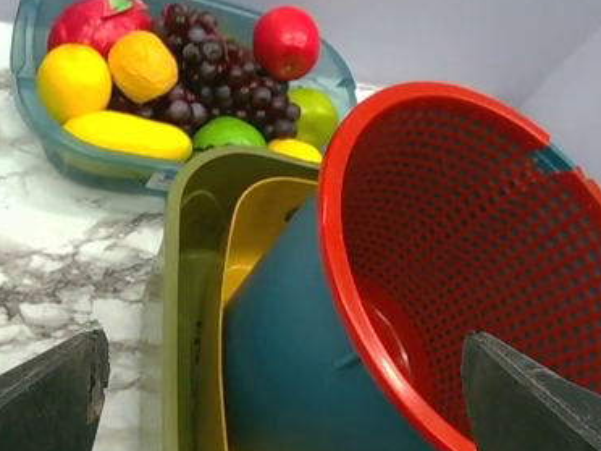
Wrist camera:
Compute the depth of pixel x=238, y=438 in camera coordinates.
It's 17.9 in away.
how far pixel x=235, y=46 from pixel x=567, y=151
That's roughly 22.7 in.
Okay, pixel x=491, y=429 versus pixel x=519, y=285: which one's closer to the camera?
Pixel x=491, y=429, I think.
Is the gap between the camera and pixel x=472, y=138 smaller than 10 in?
nope
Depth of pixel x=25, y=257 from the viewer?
Around 21.9 in.
